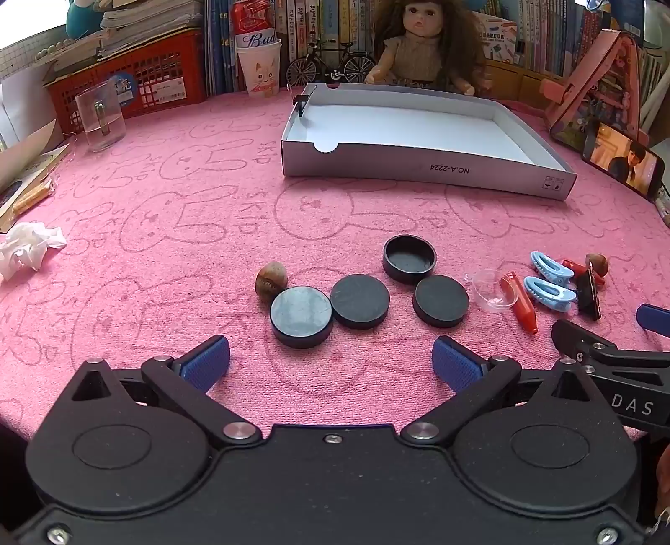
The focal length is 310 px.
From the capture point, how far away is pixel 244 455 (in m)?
0.053

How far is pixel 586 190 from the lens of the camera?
0.984 feet

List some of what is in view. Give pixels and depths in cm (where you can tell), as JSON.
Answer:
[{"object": "glass", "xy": [101, 115]}, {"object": "brown nut", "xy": [271, 280], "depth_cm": 17.4}]

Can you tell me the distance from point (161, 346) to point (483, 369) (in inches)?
6.49

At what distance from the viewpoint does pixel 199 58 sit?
1.483 ft

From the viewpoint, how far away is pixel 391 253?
0.656ft

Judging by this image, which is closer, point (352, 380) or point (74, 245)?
point (352, 380)

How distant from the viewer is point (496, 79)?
0.495 metres

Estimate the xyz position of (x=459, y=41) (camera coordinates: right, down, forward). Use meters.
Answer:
(0.204, -0.360, 0.379)

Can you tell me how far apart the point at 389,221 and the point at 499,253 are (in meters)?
0.089

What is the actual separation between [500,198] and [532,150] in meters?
0.145

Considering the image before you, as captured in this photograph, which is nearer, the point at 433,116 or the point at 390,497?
the point at 390,497

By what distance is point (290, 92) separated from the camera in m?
0.492

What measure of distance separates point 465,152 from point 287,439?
0.267m

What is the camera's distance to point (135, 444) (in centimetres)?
4.5

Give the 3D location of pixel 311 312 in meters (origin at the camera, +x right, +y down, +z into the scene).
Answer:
(-0.012, 0.025, 0.165)

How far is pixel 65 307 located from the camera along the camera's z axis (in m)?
0.171

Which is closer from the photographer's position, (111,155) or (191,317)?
(191,317)
